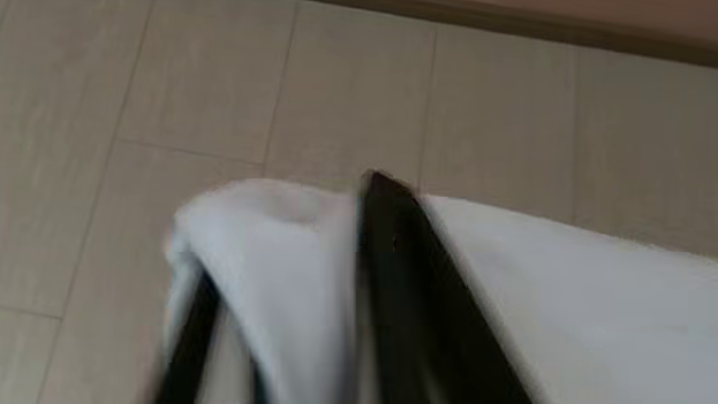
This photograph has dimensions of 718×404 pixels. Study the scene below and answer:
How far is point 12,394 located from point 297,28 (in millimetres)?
598

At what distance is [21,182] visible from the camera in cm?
87.3

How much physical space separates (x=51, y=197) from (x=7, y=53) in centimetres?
23.0

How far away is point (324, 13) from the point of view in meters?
1.039

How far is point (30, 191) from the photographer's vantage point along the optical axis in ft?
2.849

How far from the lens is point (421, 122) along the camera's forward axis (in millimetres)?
985

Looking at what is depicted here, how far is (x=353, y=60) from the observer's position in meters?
1.013

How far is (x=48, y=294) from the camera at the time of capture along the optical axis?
81.8cm

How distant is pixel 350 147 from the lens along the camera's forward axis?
3.159 feet

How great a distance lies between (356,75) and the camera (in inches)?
39.55

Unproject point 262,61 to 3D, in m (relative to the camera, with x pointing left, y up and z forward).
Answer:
(0.129, 0.183, 0.974)

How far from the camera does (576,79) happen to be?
3.372 ft

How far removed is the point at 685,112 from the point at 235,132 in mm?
571

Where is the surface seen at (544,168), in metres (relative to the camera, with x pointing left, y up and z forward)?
(-0.224, 0.041, 0.971)

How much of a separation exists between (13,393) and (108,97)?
0.389 metres

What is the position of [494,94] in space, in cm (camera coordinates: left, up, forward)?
(-17.0, 13.8, 101.0)
